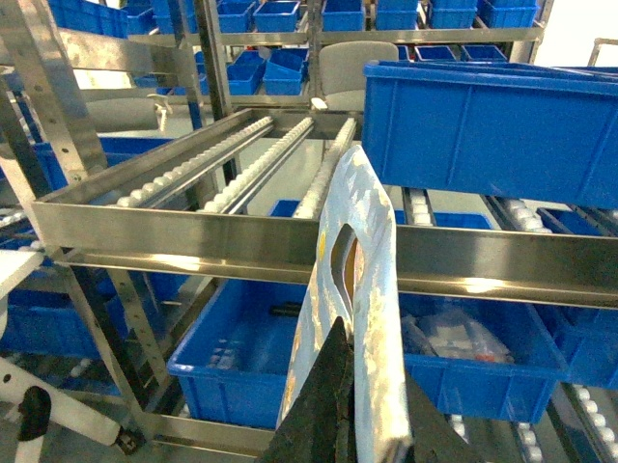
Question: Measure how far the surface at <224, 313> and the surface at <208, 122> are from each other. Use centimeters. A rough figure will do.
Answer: ~62 centimeters.

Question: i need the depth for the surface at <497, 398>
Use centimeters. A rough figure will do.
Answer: ~85 centimeters.

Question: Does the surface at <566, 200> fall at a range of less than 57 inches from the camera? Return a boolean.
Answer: True

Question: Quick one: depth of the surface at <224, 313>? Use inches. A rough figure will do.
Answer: ~41 inches.

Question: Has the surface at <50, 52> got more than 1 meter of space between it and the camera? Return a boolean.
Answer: False

